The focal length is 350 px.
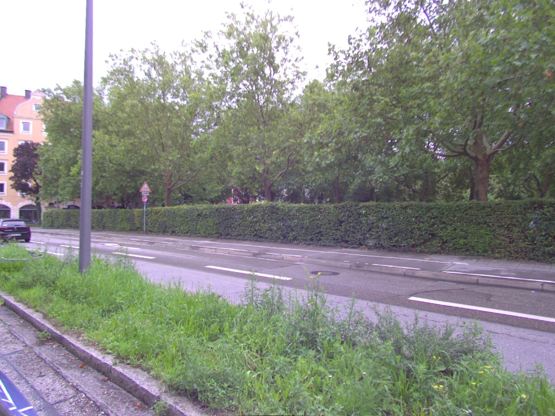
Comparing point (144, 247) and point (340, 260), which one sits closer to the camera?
point (340, 260)

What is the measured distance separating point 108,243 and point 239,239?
25.1 ft

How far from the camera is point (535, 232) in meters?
10.5

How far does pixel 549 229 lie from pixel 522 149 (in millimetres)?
12659

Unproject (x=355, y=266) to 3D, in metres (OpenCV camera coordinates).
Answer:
(2.31, 1.69, 10.28)

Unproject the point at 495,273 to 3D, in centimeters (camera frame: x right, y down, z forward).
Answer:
(542, 158, 870)

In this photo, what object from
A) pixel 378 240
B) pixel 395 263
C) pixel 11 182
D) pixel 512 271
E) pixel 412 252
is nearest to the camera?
pixel 512 271

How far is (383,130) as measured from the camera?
14774 millimetres

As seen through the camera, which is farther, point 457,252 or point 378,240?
point 378,240

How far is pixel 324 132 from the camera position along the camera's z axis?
1572 centimetres

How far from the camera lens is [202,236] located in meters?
20.6

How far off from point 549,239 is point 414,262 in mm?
3905

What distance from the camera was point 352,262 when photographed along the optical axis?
10820 millimetres

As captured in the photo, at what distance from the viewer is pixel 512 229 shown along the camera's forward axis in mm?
10815

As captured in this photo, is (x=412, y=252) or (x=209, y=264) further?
(x=412, y=252)

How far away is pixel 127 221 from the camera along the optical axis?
26795 mm

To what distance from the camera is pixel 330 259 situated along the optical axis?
11.7 metres

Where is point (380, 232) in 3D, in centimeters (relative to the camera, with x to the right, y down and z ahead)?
(397, 92, 1348)

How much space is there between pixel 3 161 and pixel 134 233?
5018 centimetres

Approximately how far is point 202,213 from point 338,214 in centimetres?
918

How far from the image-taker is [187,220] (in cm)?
2148

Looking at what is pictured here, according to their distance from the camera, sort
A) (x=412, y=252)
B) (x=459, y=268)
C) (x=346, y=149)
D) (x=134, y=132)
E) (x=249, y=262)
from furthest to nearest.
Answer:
(x=134, y=132)
(x=346, y=149)
(x=412, y=252)
(x=249, y=262)
(x=459, y=268)

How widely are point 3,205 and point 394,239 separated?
69.1 meters
